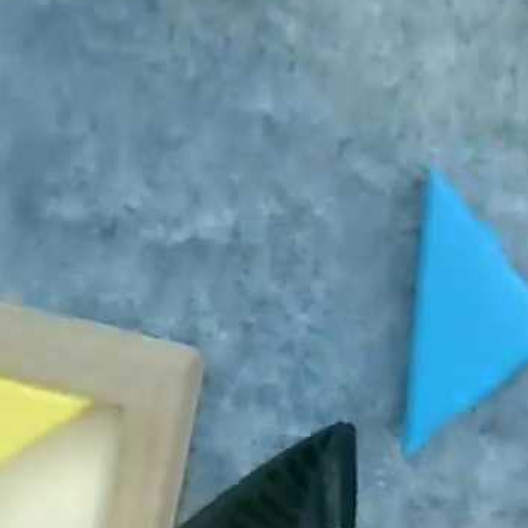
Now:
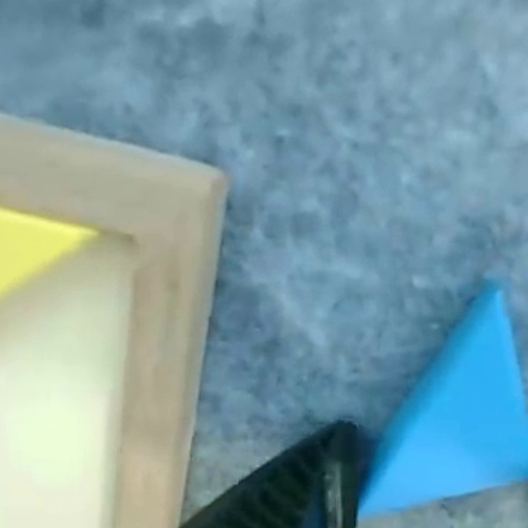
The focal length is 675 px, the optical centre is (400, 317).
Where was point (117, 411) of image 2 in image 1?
out of view
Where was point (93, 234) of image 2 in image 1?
[89, 404]
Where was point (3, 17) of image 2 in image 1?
[37, 234]
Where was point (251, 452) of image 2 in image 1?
out of view
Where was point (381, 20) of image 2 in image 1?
[332, 233]
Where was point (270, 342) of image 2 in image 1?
hidden
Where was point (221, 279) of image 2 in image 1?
[196, 444]
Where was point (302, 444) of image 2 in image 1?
on the gripper
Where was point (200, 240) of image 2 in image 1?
[177, 408]
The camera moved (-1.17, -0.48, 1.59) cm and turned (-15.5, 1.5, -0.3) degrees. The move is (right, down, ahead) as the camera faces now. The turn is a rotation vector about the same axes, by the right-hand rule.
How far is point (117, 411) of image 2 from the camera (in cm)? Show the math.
Same point in image 1: out of view, so can't triangulate
Depth by eye ≈ 11.4 cm
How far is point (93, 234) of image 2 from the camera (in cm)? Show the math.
Same point in image 1: (89, 404)
Lens distortion: small
With the camera's turn undone = (89, 404) rotated by (15.5, -1.5, 0.3) degrees = (67, 218)
Disparity in x = 67 − 93 = -26 px
Pixels from centre = 67 − 400 = -333 px
Depth = (focal length × move right − pixels from centre × move ahead) / disparity = (675 × (-1.17) − (-333) × 1.59) / (-26) = (-789.75 − (-529.47)) / (-26) = -260.28 / (-26) = 10.0 cm
